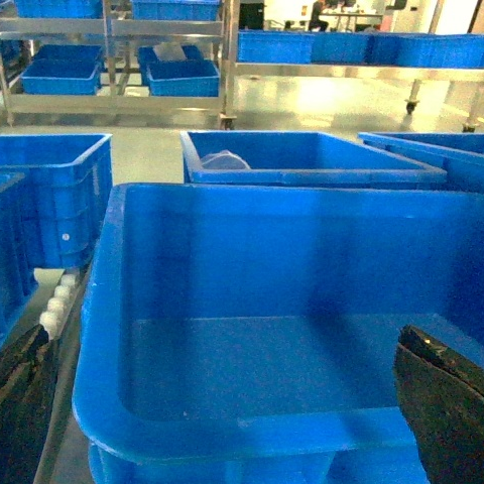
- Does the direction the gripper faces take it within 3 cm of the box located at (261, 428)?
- No
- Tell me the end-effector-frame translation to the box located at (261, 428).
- Right: 1.6 cm / down: 5.4 cm / forward: 1.5 cm
